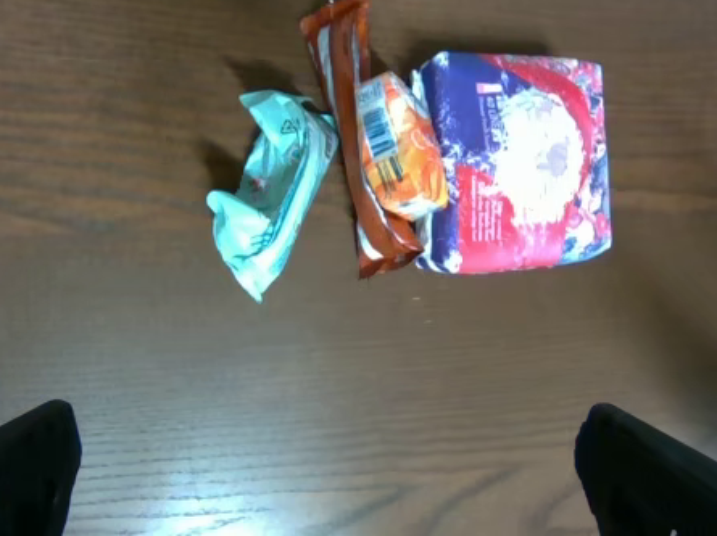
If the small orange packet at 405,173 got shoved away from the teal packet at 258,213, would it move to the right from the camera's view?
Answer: Yes
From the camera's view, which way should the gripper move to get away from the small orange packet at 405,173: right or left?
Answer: Left
